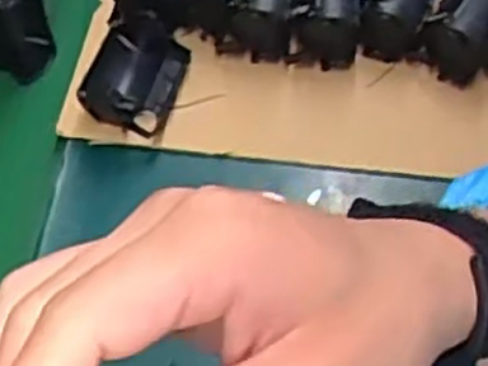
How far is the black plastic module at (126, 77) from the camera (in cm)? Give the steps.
Edges: (159, 22), (108, 124)
Actual size ≈ 7.2 cm
Apparent size = sqrt((159 - 108)^2 + (124 - 22)^2) = 114 px
Focal length ≈ 940 px
Distance = focal length * actual size / apparent size = 940 * 7.2 / 114 = 59.4 cm
